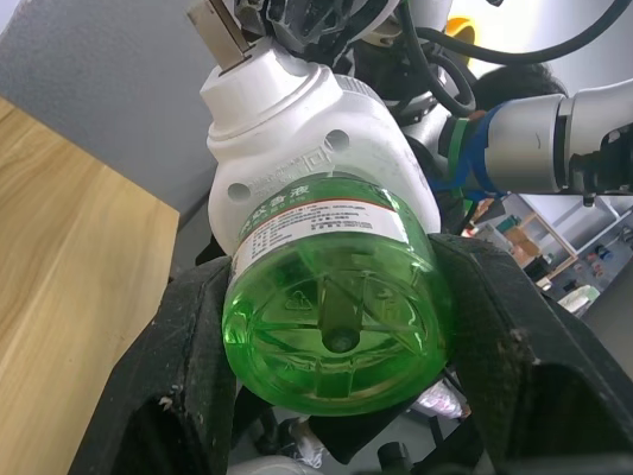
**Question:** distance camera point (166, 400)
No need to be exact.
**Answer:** 6 cm

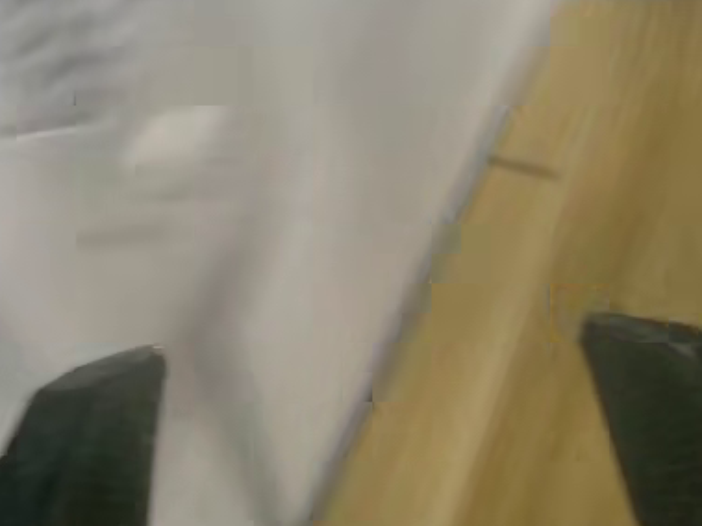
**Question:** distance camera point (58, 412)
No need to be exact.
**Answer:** 8 cm

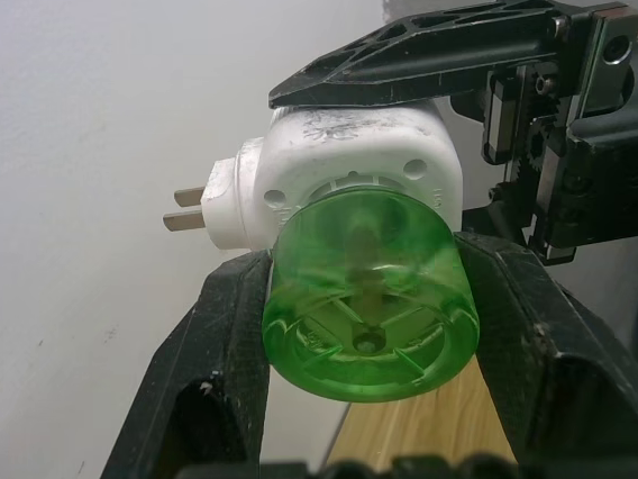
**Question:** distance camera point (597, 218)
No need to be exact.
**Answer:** 11 cm

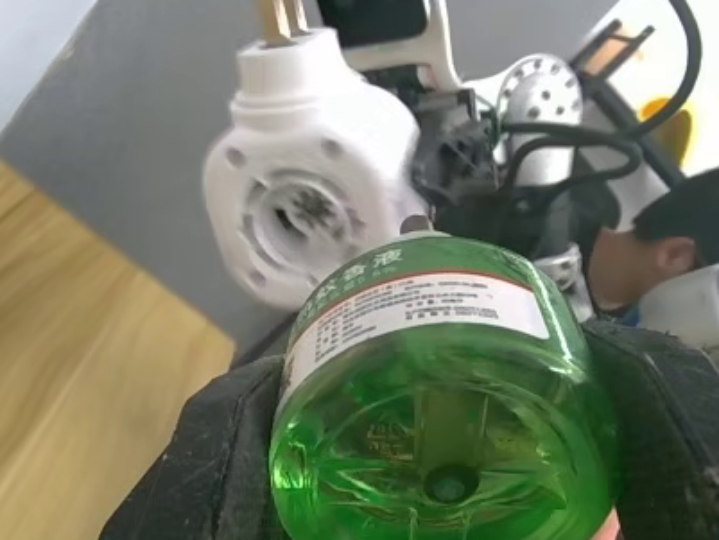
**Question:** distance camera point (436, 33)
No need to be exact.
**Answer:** 26 cm

